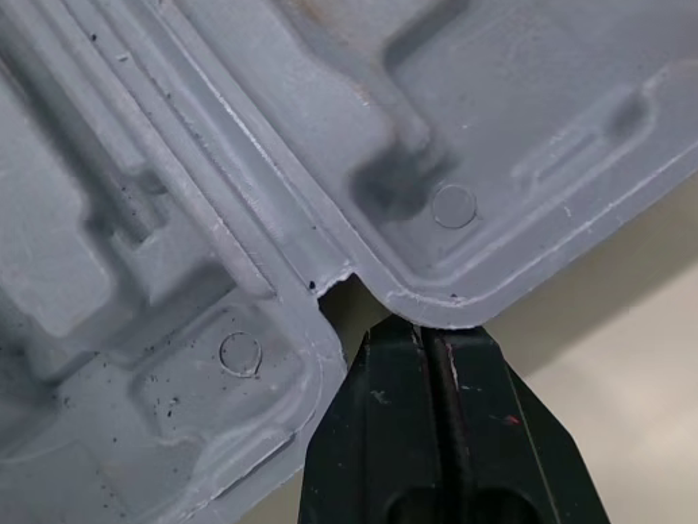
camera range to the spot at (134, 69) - 4 in
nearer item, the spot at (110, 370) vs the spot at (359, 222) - The spot at (359, 222)
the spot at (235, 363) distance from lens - 4 in
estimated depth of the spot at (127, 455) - 4 in
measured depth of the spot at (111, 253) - 4 in
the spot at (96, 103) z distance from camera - 4 in
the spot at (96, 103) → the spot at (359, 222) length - 2 in
